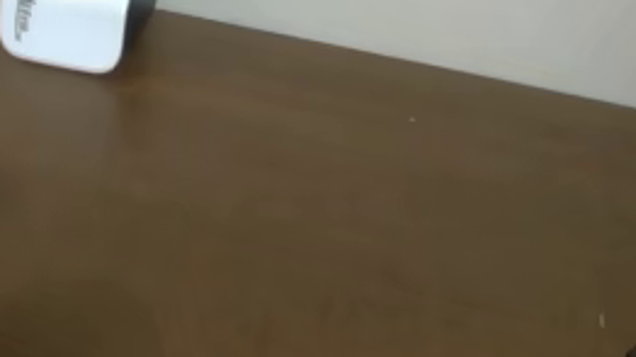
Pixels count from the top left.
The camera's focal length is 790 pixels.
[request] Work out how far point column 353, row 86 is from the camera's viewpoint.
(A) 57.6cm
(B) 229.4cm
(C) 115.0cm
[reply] A
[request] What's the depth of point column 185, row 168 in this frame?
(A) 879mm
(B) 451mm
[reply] B
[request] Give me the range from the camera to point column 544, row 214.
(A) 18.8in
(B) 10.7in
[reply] A
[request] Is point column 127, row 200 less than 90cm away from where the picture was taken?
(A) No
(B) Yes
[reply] B
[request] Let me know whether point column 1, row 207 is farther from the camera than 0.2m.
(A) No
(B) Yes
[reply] B
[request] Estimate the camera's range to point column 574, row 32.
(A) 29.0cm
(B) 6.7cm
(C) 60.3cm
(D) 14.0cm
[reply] C
